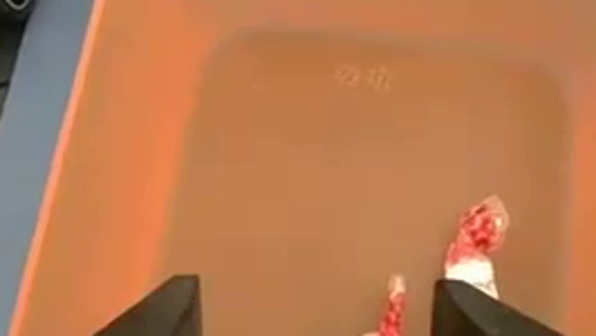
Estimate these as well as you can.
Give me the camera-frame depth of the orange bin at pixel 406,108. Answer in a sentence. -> The camera sees the orange bin at pixel 406,108 at a depth of 21.3 centimetres.
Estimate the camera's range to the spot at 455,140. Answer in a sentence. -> The distance between the lens and the spot at 455,140 is 20.9 centimetres.
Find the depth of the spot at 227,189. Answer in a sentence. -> The range from the camera to the spot at 227,189 is 20.8 centimetres.
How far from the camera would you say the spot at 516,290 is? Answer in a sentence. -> Along the camera's viewing axis, the spot at 516,290 is 19.6 centimetres out.
